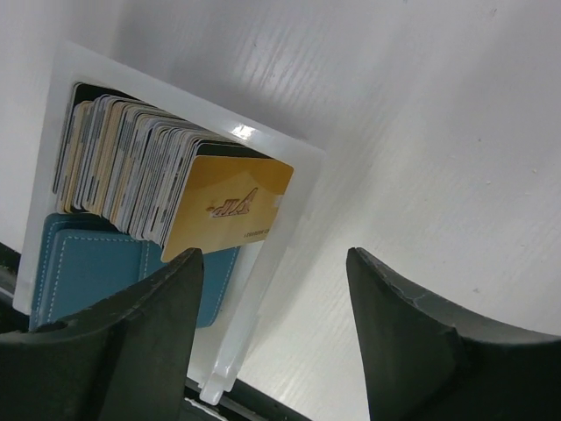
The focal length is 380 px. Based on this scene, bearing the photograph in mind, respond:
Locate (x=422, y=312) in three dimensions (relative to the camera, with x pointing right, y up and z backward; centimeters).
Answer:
(3.1, -2.2, -8.3)

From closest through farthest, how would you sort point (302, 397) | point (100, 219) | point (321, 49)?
point (100, 219) → point (321, 49) → point (302, 397)

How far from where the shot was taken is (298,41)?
0.21m

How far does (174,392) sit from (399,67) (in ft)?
0.61

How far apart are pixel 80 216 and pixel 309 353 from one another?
174 mm

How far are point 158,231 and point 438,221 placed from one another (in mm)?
157

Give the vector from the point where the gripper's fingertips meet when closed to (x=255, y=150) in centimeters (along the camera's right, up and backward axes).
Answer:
(-0.9, 4.6, -2.9)

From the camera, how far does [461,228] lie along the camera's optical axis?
22.1 cm

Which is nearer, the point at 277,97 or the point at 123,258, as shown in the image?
the point at 123,258

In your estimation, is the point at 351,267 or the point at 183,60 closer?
the point at 351,267

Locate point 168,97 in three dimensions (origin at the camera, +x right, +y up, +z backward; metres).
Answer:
(-0.046, 0.046, -0.154)

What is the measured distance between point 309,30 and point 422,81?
6.6 cm

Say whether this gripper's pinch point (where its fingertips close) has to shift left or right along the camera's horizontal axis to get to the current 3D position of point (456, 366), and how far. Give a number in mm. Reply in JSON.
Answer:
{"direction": "right", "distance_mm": 30}

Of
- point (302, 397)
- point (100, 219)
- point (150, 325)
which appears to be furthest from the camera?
point (302, 397)

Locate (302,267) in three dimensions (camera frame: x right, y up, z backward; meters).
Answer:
(0.014, -0.037, -0.246)

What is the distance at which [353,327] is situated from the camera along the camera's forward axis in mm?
253

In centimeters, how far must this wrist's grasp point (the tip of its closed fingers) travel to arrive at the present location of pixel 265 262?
10.2

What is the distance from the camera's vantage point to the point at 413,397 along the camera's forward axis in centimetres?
7.8

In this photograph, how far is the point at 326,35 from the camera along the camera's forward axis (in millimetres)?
204

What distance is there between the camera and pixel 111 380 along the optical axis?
68 millimetres

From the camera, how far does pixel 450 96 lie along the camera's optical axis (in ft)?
0.66

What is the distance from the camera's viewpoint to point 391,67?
0.20 metres

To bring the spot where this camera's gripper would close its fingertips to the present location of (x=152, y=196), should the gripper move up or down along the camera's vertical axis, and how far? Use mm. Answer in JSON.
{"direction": "up", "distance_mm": 24}

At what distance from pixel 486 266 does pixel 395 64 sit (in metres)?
0.13

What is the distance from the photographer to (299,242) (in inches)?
9.53

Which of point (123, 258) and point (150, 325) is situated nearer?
point (150, 325)

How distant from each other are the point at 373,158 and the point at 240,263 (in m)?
0.11
